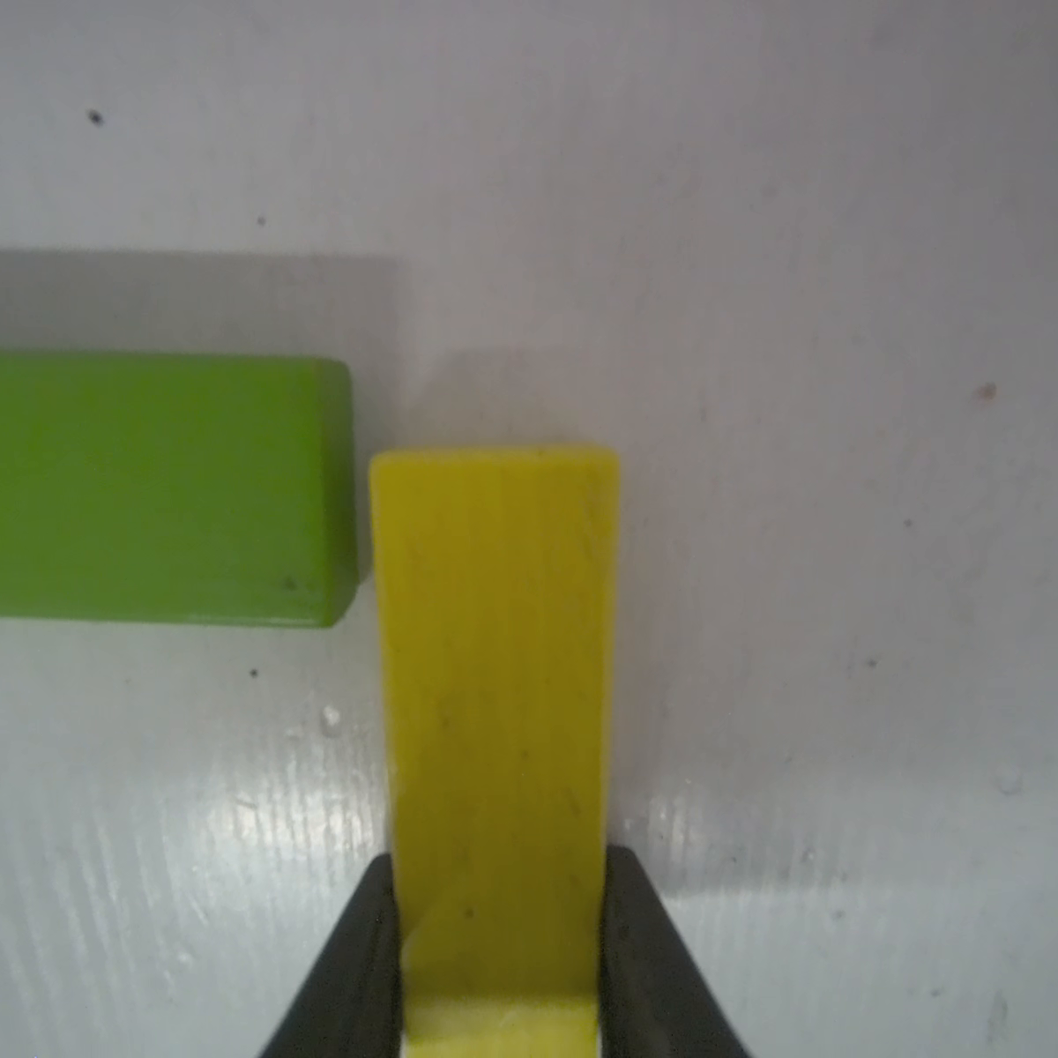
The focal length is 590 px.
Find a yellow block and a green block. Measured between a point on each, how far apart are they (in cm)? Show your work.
Yellow block: pixel (493, 686), depth ≈ 7.4 cm
Green block: pixel (70, 485), depth ≈ 6.8 cm
Difference in the image plane ≈ 5.4 cm
Depth difference = 7.4 − 6.8 = 0.6 cm
Straight-line distance = √(difference in the image plane² + depth difference²) = √(5.4² + 0.6²) = 5.4 cm
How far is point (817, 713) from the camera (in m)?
0.088
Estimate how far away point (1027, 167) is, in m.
0.072
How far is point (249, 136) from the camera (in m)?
0.072
